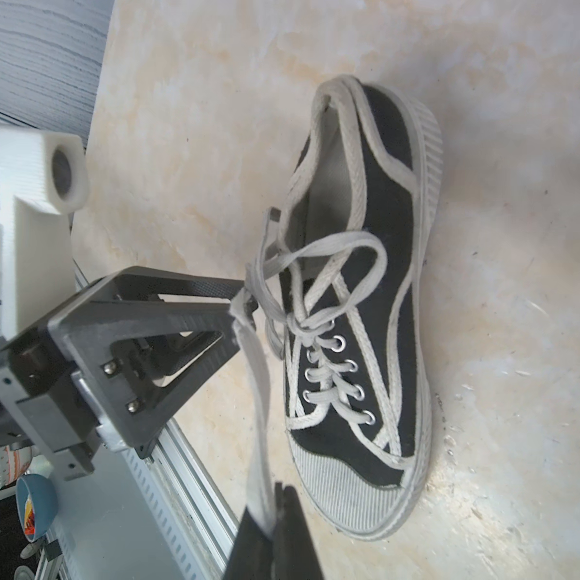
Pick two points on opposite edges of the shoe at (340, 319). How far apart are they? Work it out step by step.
Real span ≈ 22.8 cm
Opposite edges: (334, 525), (349, 76)
Apparent span = √((349 - 334)² + (525 - 76)²) = 449 px
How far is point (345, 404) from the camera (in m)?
0.18
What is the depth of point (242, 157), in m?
0.28
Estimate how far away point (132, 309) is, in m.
0.14
